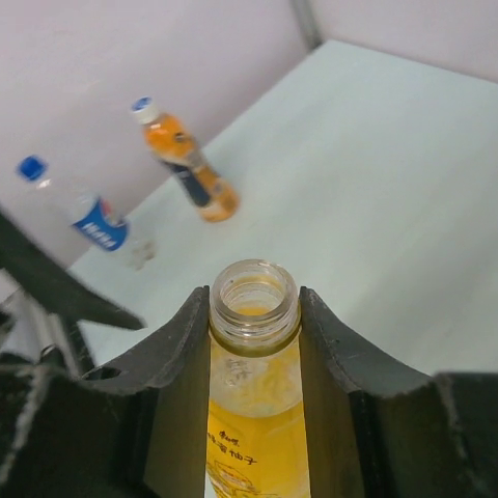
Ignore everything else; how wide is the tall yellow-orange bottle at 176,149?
5.0 cm.

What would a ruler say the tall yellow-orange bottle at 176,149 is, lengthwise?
21.7 cm.

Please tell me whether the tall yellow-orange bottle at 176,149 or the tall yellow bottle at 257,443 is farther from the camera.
The tall yellow-orange bottle.

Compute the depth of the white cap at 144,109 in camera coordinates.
49.6 cm.

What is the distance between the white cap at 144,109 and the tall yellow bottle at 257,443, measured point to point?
44.4 cm.

